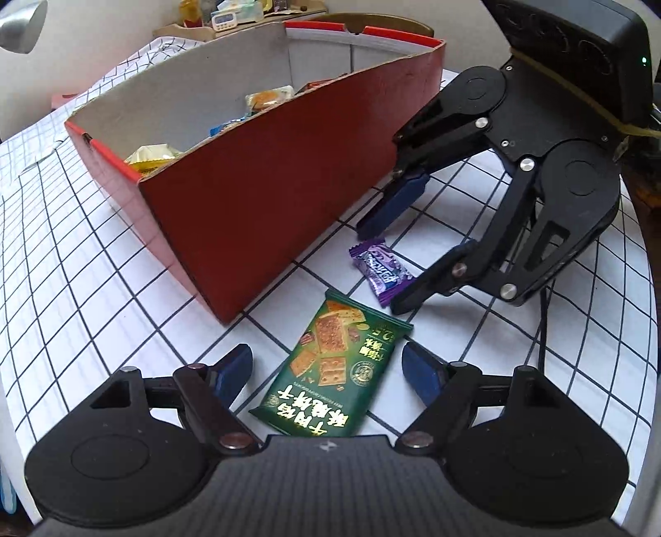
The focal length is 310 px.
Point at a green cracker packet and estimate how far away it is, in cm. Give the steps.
Pixel: (334, 367)
Edges: (293, 349), (374, 393)
Span in pixels = sqrt((374 - 293)^2 + (393 - 349)^2) = 92 px
Real span ≈ 4.6 cm
Distance from the camera = focal length * real span / span in pixels = 310 * 4.6 / 92 = 15.5 cm
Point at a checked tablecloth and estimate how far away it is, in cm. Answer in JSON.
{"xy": [83, 289], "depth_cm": 19.6}
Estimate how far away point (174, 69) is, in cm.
22.9
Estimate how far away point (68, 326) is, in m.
0.175
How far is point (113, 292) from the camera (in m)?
0.193
